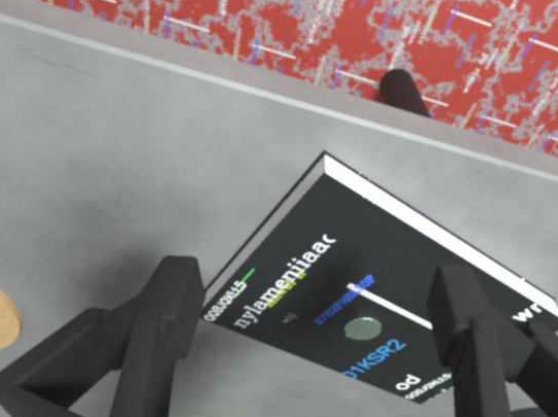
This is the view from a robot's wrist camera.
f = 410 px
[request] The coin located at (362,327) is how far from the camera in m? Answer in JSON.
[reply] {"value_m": 0.256}
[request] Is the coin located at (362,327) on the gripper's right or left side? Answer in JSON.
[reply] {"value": "right"}
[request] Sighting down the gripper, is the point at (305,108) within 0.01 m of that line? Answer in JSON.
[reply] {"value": false}
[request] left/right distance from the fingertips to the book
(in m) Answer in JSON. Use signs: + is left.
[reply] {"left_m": -0.019}
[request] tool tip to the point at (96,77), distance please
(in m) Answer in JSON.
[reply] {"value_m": 0.132}
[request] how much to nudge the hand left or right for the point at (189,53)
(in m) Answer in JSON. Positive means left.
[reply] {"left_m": 0.062}
